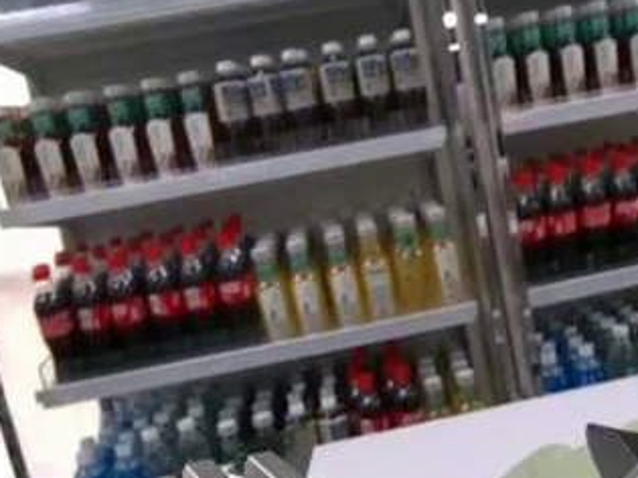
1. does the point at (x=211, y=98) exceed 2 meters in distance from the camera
no
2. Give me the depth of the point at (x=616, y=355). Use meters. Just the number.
1.33
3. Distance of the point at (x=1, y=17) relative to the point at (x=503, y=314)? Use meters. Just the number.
1.09
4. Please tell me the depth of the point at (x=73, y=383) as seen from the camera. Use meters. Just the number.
1.36
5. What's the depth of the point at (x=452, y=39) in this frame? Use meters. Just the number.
1.20
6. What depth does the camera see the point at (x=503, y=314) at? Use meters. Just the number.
1.25
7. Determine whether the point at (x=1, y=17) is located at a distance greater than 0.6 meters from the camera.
yes
